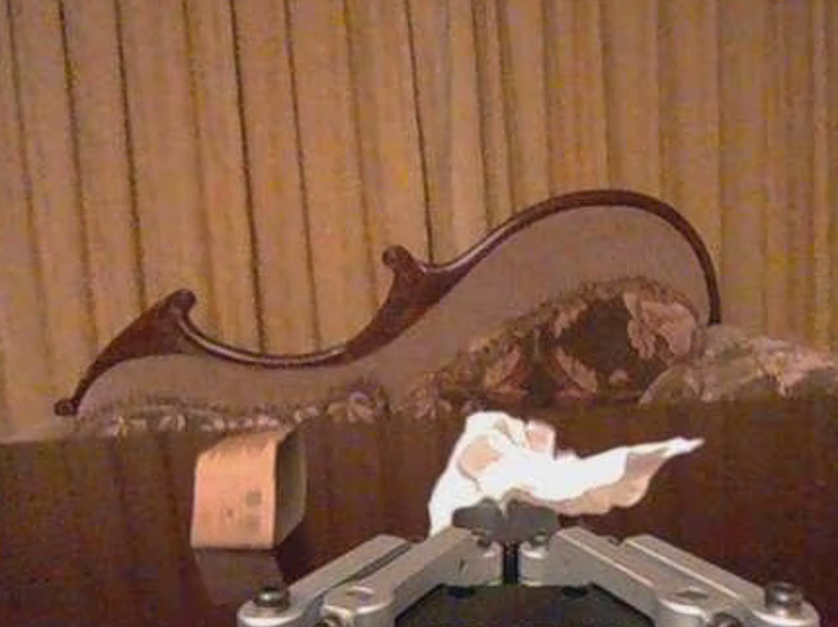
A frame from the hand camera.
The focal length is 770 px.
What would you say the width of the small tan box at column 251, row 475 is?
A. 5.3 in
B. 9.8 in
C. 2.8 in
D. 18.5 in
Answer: C.
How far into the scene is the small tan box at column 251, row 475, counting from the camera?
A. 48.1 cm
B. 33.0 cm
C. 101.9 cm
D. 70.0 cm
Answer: A.
